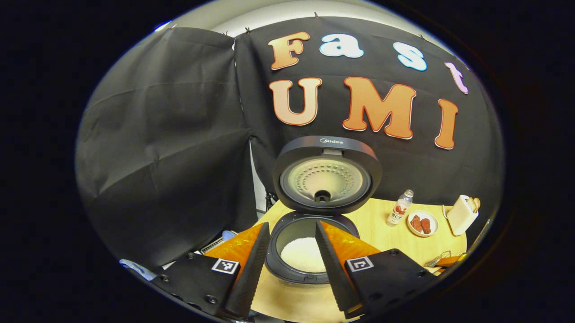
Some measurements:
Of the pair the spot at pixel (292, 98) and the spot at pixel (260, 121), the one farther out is the spot at pixel (260, 121).
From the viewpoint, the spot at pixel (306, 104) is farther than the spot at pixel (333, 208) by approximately 37.5 cm.
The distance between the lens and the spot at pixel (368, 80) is 50.5 cm.
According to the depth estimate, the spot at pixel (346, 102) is 62.3 cm from the camera.
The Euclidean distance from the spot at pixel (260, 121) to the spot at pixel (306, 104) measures 41.3 cm.
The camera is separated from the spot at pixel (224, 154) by 85.2 cm.
